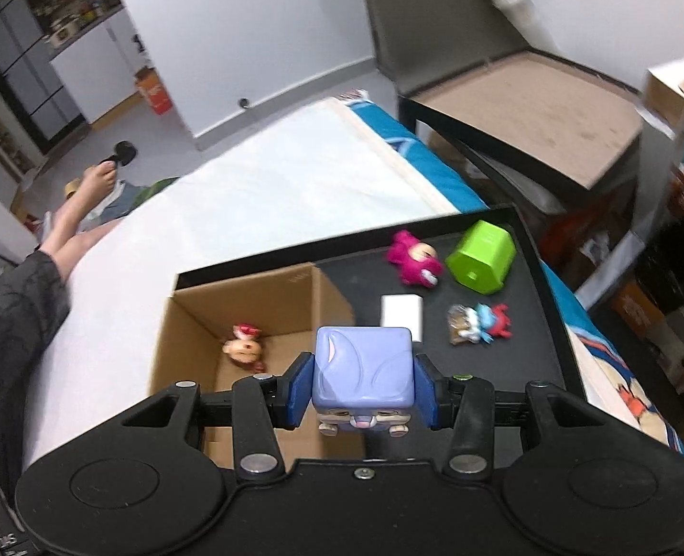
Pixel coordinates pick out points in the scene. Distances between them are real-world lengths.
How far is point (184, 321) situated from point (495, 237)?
306 mm

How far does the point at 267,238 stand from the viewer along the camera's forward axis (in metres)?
0.45

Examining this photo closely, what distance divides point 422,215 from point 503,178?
0.16 metres

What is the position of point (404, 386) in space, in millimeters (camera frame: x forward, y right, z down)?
(122, 22, 38)

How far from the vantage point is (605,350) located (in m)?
0.28

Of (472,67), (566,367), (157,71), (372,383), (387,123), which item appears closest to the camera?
(372,383)

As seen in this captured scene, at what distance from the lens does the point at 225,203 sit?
50.6 cm

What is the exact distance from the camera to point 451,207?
0.40 meters

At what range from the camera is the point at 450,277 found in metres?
0.35

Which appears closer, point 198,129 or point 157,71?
point 157,71

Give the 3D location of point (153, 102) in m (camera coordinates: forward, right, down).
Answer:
(1.705, -1.126, -1.023)

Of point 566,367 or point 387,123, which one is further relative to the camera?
point 387,123

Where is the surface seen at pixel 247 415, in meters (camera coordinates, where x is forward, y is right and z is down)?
(0.076, -0.022, 0.032)

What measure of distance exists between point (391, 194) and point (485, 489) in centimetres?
40.7

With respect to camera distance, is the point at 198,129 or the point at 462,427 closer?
the point at 462,427

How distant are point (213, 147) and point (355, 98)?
1070mm

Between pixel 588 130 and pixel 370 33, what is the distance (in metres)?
1.28

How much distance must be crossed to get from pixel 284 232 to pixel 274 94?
1250mm

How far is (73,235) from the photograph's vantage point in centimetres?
61.9

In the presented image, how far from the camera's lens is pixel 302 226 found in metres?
0.44

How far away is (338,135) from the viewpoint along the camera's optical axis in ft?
1.69

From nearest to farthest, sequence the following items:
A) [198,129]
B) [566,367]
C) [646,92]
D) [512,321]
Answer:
[646,92] < [566,367] < [512,321] < [198,129]

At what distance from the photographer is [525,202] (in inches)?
16.62
